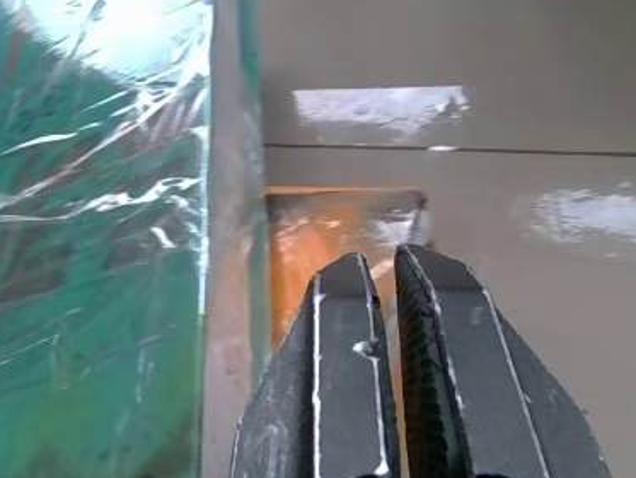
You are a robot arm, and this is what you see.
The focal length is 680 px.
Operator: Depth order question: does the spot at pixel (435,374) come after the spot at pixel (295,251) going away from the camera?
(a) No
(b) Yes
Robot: (a) No
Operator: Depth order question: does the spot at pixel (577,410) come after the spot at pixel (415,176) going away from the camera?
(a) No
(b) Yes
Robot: (a) No
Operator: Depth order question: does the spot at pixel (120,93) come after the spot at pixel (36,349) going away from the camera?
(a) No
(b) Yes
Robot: (b) Yes
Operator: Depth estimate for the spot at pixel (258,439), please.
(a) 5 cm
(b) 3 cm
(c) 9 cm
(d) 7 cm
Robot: (d) 7 cm
